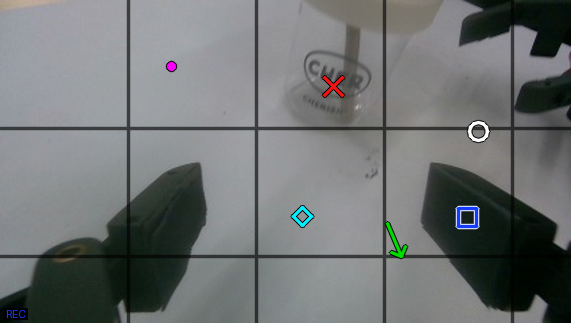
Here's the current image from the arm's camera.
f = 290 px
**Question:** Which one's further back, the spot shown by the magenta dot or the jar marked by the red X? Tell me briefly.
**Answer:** Looks like the spot shown by the magenta dot.

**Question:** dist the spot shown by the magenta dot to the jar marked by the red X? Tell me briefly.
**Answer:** About 13.8cm, straight-line.

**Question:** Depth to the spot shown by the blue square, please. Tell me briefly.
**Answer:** It's roughly 7.7cm from the lens.

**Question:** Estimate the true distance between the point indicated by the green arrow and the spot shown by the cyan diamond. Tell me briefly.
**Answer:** Somewhere around 6.3cm.

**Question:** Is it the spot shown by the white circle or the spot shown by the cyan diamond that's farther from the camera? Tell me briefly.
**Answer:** The spot shown by the white circle.

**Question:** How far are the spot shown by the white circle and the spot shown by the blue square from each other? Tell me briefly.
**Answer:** They're about 22.5cm apart.

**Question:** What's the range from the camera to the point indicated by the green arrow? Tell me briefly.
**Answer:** Close to 17.0cm.

